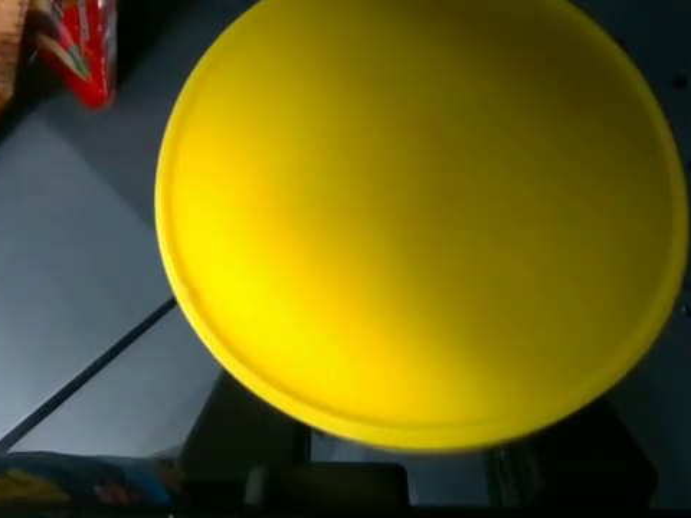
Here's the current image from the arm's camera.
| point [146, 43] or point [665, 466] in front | Point [665, 466]. |
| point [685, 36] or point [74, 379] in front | Point [685, 36]. |
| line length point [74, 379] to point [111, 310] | 4.2 cm. |
